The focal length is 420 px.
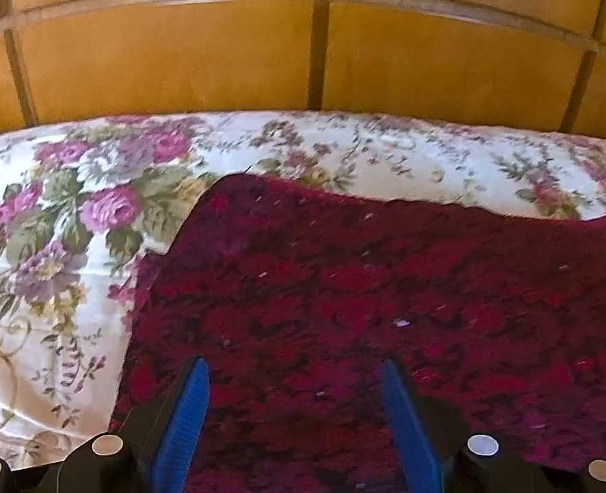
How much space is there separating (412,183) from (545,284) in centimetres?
18.7

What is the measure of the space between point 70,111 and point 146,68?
0.411ft

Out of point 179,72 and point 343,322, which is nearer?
point 343,322

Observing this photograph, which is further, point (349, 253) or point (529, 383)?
point (349, 253)

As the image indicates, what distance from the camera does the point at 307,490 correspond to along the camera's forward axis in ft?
0.380

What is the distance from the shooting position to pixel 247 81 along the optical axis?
0.490m

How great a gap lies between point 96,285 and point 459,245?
232 mm

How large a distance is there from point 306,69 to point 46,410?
448 millimetres

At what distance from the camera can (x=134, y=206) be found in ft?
1.053

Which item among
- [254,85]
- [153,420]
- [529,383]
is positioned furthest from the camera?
[254,85]

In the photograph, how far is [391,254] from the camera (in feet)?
0.656

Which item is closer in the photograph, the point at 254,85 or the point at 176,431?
the point at 176,431

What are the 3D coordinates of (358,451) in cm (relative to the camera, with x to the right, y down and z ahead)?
(1.8, 6.7, 12.6)

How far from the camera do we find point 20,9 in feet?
1.232

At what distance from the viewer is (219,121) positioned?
0.448 m

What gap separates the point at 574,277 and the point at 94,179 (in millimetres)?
370

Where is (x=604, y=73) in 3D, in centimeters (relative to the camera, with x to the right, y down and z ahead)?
(45.9, -26.8, 48.5)

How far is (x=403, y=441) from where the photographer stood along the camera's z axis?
0.293 feet

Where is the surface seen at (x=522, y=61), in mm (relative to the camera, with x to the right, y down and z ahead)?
(297, -253, 482)

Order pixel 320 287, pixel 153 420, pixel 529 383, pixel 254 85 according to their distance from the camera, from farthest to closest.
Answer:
pixel 254 85
pixel 320 287
pixel 529 383
pixel 153 420

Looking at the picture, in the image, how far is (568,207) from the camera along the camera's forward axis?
358 mm

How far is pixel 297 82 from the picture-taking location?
0.496 m

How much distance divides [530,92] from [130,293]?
0.562 m
